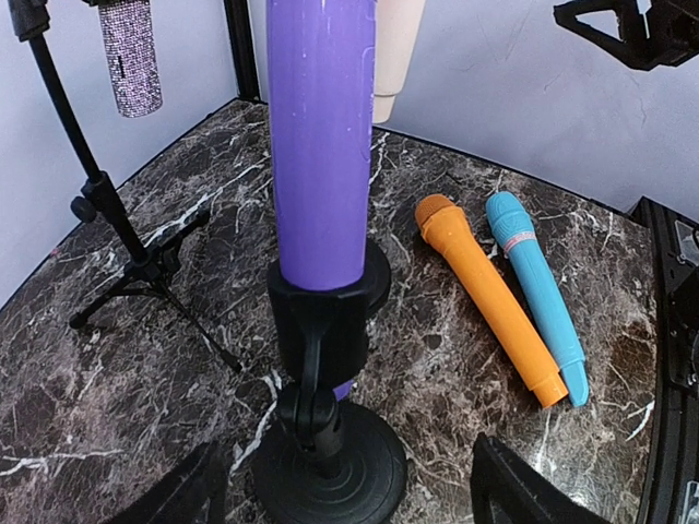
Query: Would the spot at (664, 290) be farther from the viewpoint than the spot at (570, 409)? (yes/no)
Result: Yes
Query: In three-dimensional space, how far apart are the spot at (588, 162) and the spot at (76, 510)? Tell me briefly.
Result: Somewhere around 73.7 centimetres.
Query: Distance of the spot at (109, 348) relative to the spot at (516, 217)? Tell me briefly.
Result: 42.8 centimetres or so.
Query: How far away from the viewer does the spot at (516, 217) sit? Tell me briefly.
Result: Roughly 35.3 centimetres.
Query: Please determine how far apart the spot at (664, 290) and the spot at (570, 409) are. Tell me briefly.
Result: Estimated: 21.7 centimetres.
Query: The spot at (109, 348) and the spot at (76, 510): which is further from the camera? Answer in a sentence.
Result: The spot at (109, 348) is the farther one.
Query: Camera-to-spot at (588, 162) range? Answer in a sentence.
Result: The depth is 46.1 centimetres.
